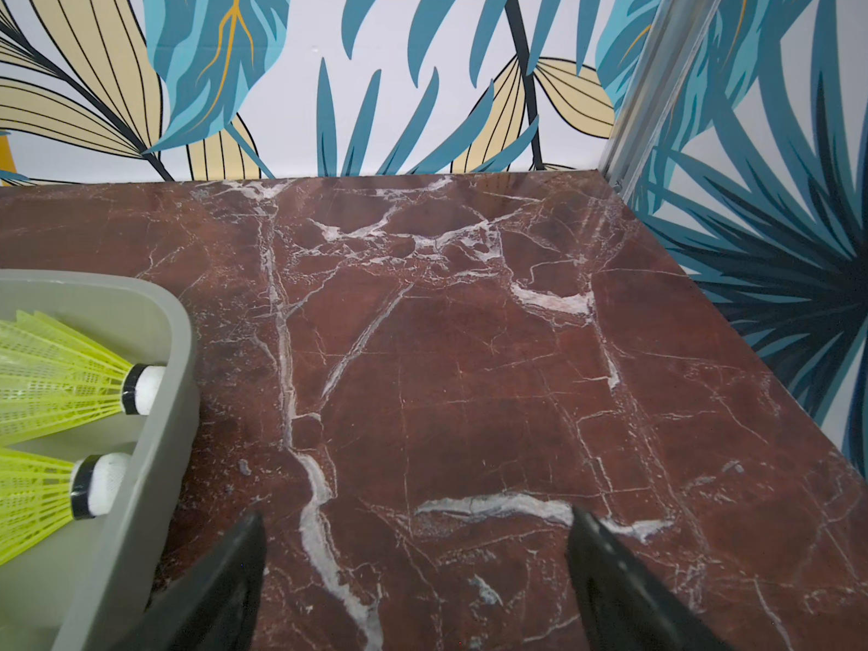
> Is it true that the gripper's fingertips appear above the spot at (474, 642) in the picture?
Yes.
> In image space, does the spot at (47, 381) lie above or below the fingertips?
Above.
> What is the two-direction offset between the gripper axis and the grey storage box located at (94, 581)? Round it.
Left 0.10 meters / down 0.03 meters.
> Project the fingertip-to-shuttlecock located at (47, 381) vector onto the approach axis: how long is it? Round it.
0.08 meters.
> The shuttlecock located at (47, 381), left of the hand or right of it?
Left.
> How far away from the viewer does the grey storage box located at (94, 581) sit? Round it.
0.11 meters.
